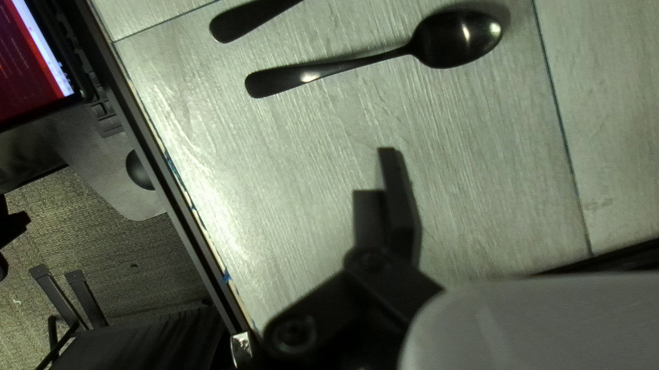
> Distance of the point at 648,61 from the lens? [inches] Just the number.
14.7
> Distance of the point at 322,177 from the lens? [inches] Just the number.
16.5
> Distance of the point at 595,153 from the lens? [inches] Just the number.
15.8
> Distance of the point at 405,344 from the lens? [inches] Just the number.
3.2
